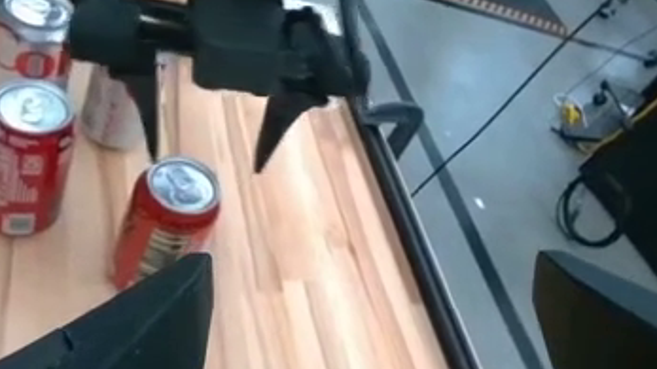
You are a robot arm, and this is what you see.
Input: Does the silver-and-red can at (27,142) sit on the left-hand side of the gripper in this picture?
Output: Yes.
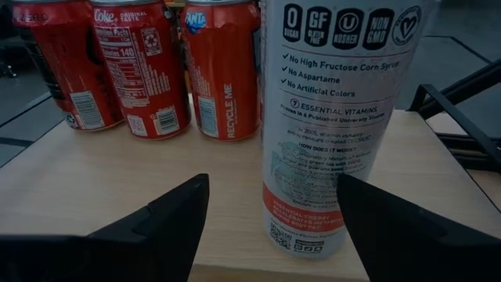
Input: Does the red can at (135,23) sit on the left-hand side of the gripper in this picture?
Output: Yes.
